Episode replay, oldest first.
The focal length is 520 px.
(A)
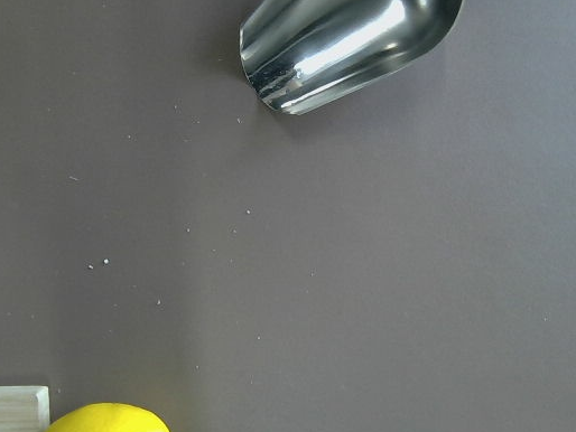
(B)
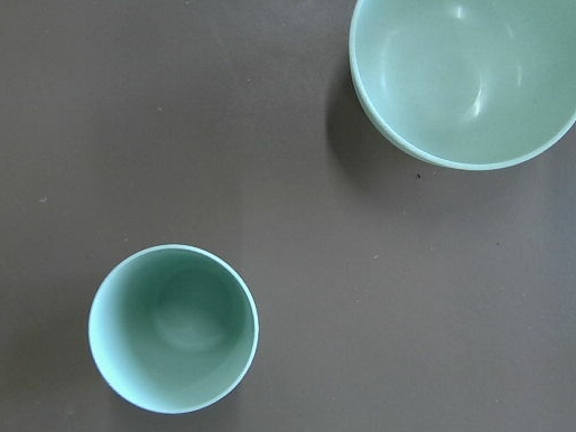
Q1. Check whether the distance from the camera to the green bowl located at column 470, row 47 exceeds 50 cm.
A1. no

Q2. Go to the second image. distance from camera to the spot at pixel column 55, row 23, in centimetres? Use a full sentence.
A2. The z-distance from the camera to the spot at pixel column 55, row 23 is 32 cm.

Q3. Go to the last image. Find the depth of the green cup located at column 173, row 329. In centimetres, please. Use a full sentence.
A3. Measured from the camera, the green cup located at column 173, row 329 is 32 cm away.

